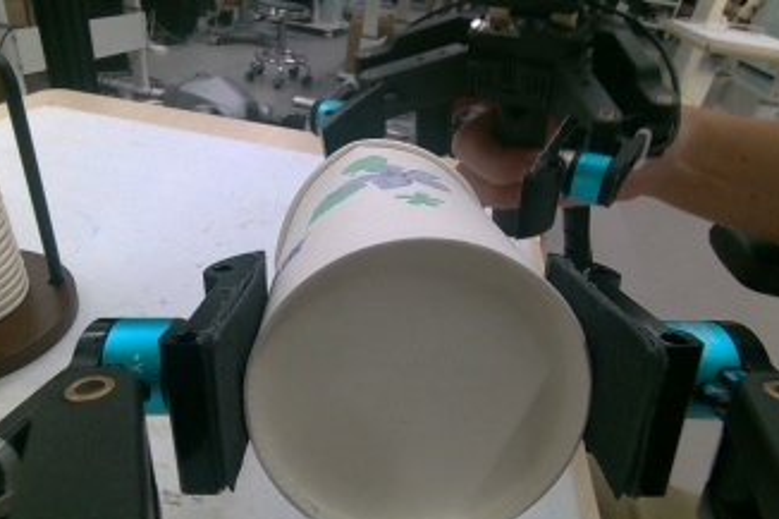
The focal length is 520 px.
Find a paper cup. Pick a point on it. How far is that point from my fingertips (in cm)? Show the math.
Where the fingertips would meet: pixel (402, 321), depth: about 11.4 cm
Paper cup: pixel (419, 374), depth: about 7.9 cm
Forward = object depth - fingertip depth = 7.9 - 11.4 = -3.5 cm
Right of the fingertips: about 0.0 cm
Down from the fingertips: about 0.6 cm
Straight-line distance = sqrt(forward^2 + right^2 + down^2) = sqrt((-3.5)^2 + 0.0^2 + 0.6^2) = 3.6 cm
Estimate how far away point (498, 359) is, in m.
0.079
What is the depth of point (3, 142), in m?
0.451
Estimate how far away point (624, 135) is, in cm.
17.9
